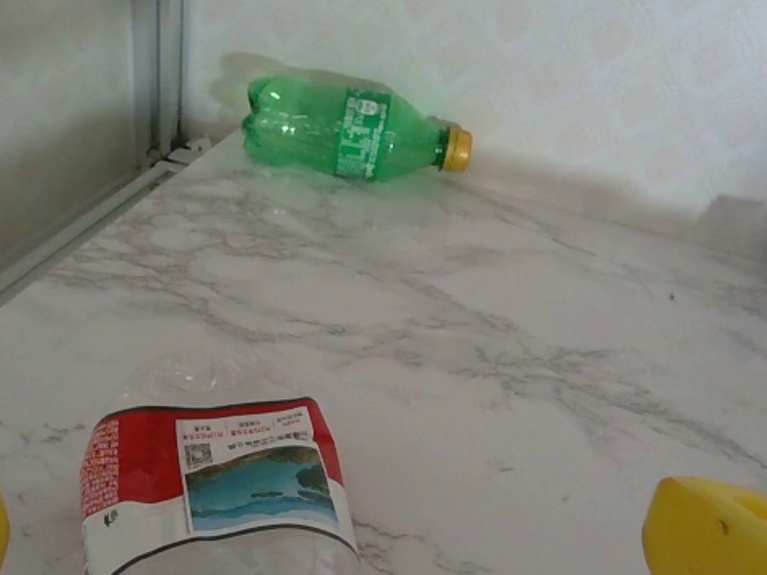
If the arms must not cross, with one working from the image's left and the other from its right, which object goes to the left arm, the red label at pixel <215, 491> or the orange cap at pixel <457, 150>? the red label
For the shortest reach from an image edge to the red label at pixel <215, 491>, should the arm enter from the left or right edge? left
